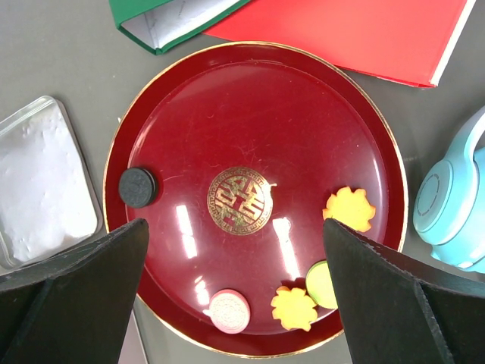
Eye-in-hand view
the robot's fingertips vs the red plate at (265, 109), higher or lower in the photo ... lower
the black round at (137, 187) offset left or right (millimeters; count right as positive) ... -110
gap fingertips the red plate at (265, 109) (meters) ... 0.173
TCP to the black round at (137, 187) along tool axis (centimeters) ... 12.5
